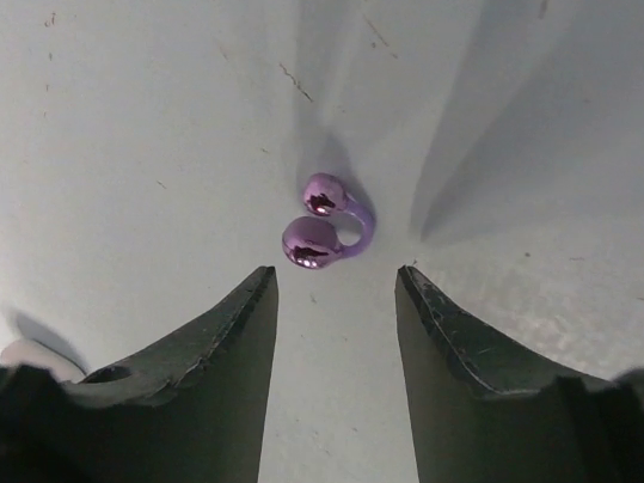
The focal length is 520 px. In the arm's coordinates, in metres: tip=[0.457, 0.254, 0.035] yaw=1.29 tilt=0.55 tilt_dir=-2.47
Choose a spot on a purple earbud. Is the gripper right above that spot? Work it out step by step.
Purple earbud: pixel (314, 249)
Going straight down, the gripper lands at: (361, 244)
Error right in the image ≈ -0.011 m
Error up in the image ≈ 0.002 m
Image right, in the arm's axes = (cos(yaw), sin(yaw)) = (cos(1.29), sin(1.29)) = (0.277, 0.961)
Image up, in the arm's axes = (-sin(yaw), cos(yaw)) = (-0.961, 0.277)
Move = error right × image right + error up × image up = -0.011 × (0.277, 0.961) + 0.002 × (-0.961, 0.277) = (-0.005, -0.010) m
Goal = tip + move = (0.457, 0.254) + (-0.005, -0.010) = (0.452, 0.244) m
Length of the move = √((-0.005)² + (-0.010)²) = 0.011 m
Lined up (within 0.02 m)? 0.011 < 0.02, so yes
